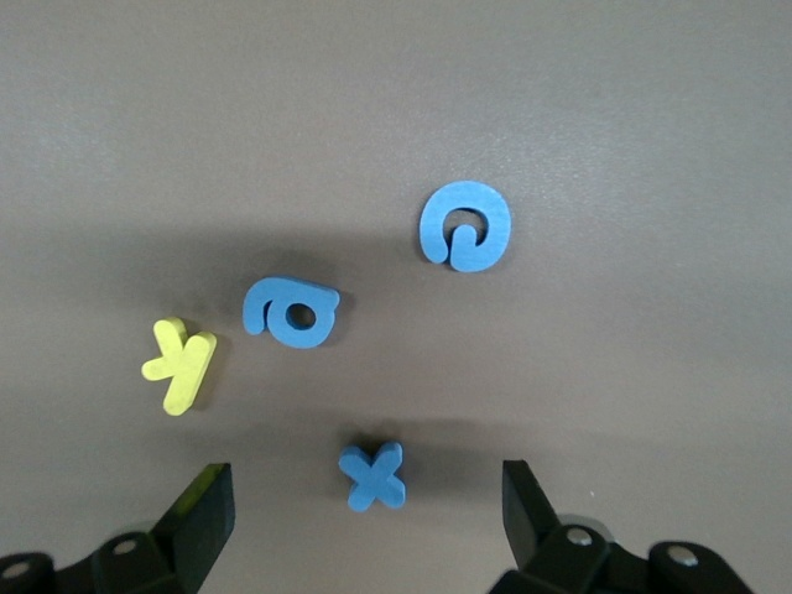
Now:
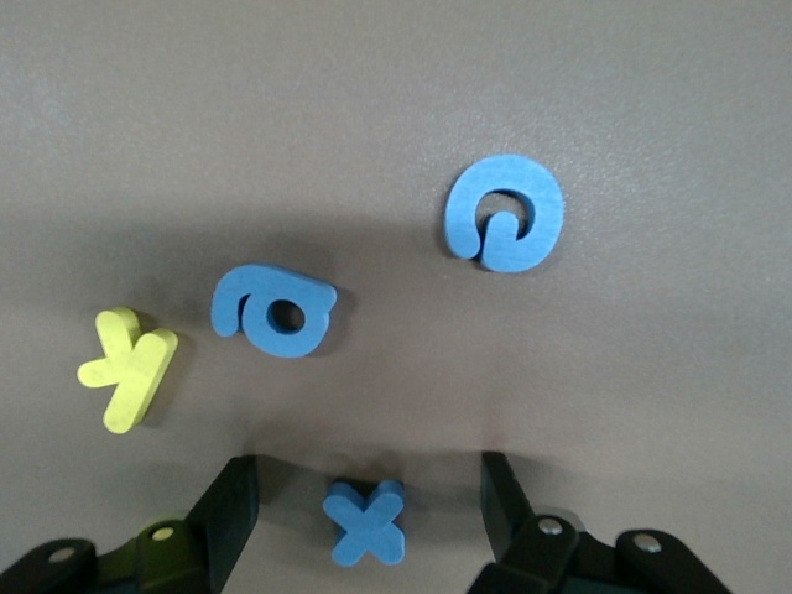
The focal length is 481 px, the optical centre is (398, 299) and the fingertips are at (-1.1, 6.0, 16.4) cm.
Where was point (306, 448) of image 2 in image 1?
[322, 419]
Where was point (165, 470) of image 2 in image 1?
[212, 444]
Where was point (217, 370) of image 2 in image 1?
[249, 361]
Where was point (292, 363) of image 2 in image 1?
[308, 352]
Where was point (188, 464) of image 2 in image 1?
[230, 438]
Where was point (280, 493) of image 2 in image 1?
[303, 455]
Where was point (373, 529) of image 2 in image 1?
[379, 480]
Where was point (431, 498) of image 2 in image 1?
[424, 453]
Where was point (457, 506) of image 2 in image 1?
[446, 460]
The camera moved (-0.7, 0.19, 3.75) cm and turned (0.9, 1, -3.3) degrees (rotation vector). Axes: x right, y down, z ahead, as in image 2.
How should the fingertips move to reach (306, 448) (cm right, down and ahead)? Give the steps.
In image 1: (322, 419)
Lens distortion: small
Corrected for the turn = (322, 419) rotated by (-0.9, -1, 3.3) degrees = (306, 423)
Parallax in y = 423 - 448 = -25 px
Pixels from centre = 423 - 299 = 124 px
Depth = (focal length · move down - pixels from centre · move ahead) / parallax = (481 · 0.19 - 124 · 3.75) / (-25) = (91.39 - 465) / (-25) = -373.61 / (-25) = 14.9 cm
Right of the camera = (x - centre x) · depth / focal length = (306 - 398) · 14.9 / 481 = -2.8 cm
Down from the camera = (y - centre y) · depth / focal length = (448 - 299) · 14.9 / 481 = 4.6 cm
Offset = (right, down, depth) - fingertips = (-2.8, 4.6, 14.9) - (-1.1, 6.0, 16.4) = (-1.7, -1.4, -1.5) cm
Between the fingers? maybe
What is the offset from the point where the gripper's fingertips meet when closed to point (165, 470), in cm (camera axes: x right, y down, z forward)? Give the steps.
In image 1: (212, 444)
Lens distortion: small
Corrected for the turn = (212, 444) rotated by (-0.9, -1, 3.3) degrees = (193, 442)
Parallax in x = 193 - 165 = 28 px
Pixels from centre = 193 - 398 = -205 px
Depth = (focal length · move right - pixels from centre · move ahead) / parallax = (481 · (-0.7) - (-205) · 3.75) / 28 = (-336.7 - (-768.75)) / 28 = 432.05 / 28 = 15.4 cm
Right of the camera ≈ -7.6 cm
Down from the camera ≈ 5.6 cm
Offset = (right, down, depth) - fingertips = (-7.6, 5.6, 15.4) - (-1.1, 6.0, 16.4) = (-6.5, -0.4, -1.0) cm
Between the fingers? no
